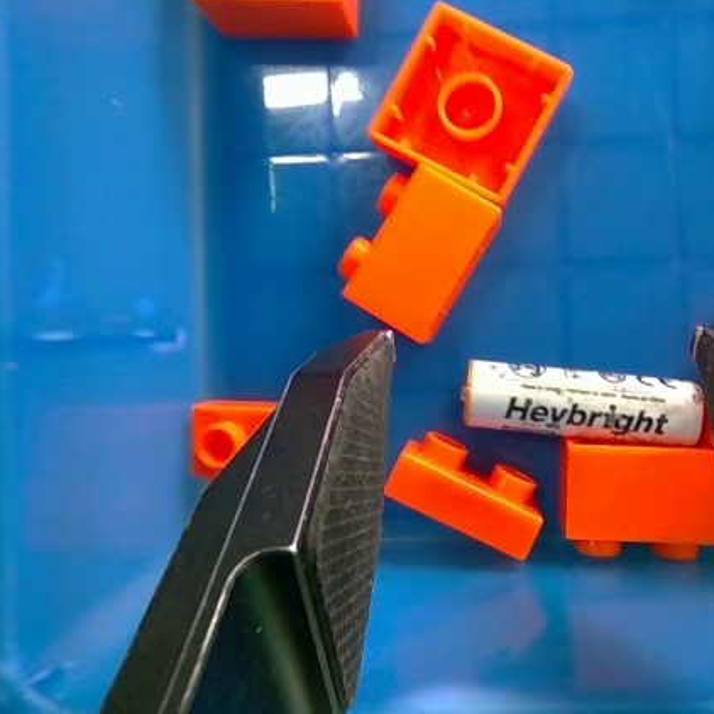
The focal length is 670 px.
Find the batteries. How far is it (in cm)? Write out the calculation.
Pixel: (586, 403)
Endpoints: (579, 436), (586, 371)
Span in the image = √((586 − 579)² + (436 − 371)²) = 65 px
Actual span ≈ 1.3 cm
Depth = focal length × actual span ÷ span in the image = 670 × 1.3 ÷ 65 = 13.4 cm
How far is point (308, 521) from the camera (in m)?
0.06
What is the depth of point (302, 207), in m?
0.15
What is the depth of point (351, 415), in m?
0.08
